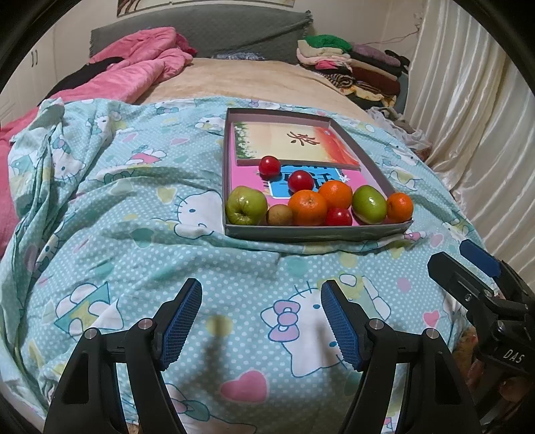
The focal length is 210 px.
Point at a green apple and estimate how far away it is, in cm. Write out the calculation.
Position in the image: (245, 205)
Endpoints: (225, 204), (267, 206)
Apparent size = √((267 − 225)² + (206 − 204)²) = 42 px
Real size ≈ 3.8 cm
Distance from the camera = focal length × real size / apparent size = 210 × 3.8 / 42 = 19.0 cm
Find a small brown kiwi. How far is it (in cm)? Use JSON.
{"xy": [279, 215], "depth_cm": 19.5}
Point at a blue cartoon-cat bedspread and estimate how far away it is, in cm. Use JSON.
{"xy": [133, 240], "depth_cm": 17.6}
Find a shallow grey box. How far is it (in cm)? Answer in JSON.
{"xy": [314, 231], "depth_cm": 18.7}
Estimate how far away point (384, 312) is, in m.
0.175
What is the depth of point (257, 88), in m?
0.587
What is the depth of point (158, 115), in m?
0.366
